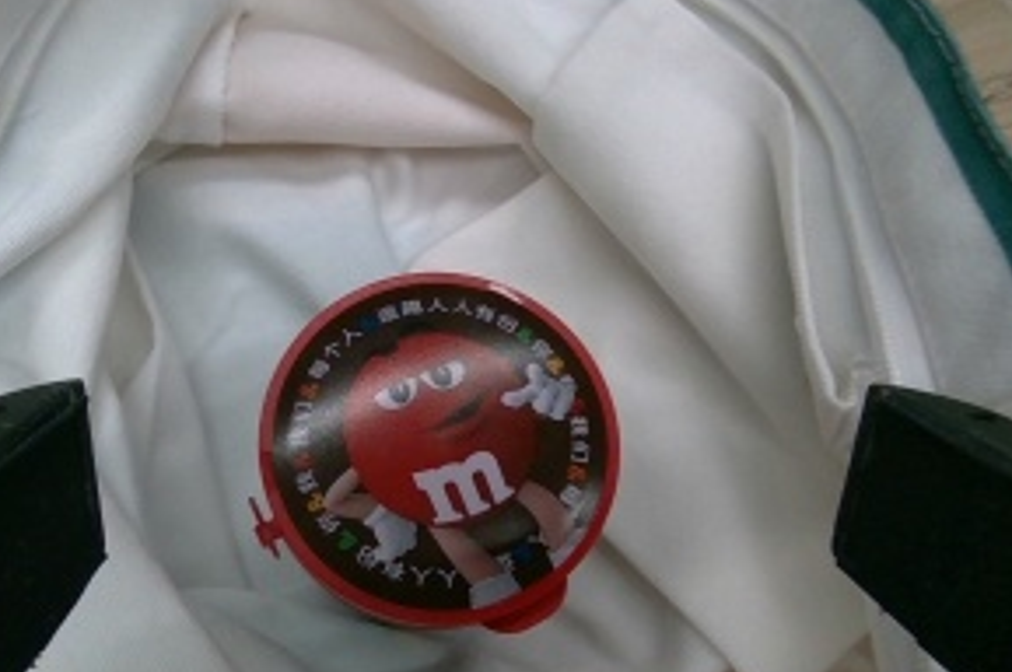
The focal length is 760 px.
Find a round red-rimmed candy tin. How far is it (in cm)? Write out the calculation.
Location: (442, 432)
Endpoints: (278, 369), (600, 531)
Size in pixels = sqrt((600 - 278)**2 + (531 - 369)**2) = 360 px
Real size ~ 6.4 cm
Distance from the camera = focal length * real size / size in pixels = 760 * 6.4 / 360 = 13.5 cm
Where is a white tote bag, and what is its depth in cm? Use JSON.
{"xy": [117, 169], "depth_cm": 18.4}
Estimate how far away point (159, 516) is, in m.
0.197
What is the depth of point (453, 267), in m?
0.229
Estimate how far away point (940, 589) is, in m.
0.078
